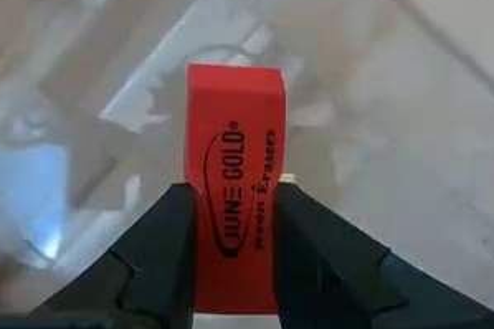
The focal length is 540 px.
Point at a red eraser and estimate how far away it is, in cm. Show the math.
Position in the image: (232, 189)
Opposite edges: (232, 313), (237, 66)
Apparent size = √((237 − 232)² + (313 − 66)²) = 247 px
True size ≈ 4.5 cm
Depth = focal length × true size / apparent size = 540 × 4.5 / 247 = 9.8 cm
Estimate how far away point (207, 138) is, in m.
0.097
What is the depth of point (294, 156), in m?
0.212
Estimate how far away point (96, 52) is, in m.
0.211
